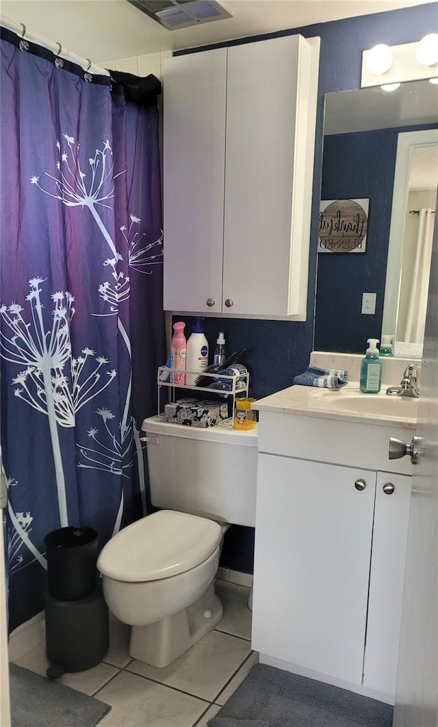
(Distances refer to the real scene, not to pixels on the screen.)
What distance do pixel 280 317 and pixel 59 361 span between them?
83 centimetres

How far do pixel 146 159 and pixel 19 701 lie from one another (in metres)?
1.94

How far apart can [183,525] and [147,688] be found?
0.52m

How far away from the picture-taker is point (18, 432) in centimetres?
181

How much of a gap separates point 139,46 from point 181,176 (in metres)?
0.54

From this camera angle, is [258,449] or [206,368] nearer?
[258,449]

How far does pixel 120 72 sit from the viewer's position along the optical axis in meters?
2.05

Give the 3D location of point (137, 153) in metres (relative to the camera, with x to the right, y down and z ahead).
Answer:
(-0.32, -0.81, 2.20)

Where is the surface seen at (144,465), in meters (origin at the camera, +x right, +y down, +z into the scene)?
(-0.32, 0.43, 2.39)

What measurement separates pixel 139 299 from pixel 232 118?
77cm

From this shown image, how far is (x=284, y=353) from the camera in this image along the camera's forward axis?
2252 mm

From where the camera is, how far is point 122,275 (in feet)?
7.02

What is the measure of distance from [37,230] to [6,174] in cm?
19

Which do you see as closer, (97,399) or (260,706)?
(260,706)

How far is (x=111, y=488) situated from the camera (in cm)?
218

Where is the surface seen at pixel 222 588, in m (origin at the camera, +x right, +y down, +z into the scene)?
(0.01, 0.96, 2.41)

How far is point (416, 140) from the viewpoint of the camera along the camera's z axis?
193cm

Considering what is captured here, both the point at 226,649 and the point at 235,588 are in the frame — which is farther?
the point at 235,588

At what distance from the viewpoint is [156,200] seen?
2320 millimetres

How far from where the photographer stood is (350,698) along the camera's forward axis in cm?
176

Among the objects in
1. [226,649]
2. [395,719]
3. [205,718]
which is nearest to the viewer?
[395,719]

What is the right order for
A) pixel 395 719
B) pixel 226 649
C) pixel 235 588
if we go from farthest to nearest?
1. pixel 235 588
2. pixel 226 649
3. pixel 395 719

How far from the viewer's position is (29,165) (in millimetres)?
1733
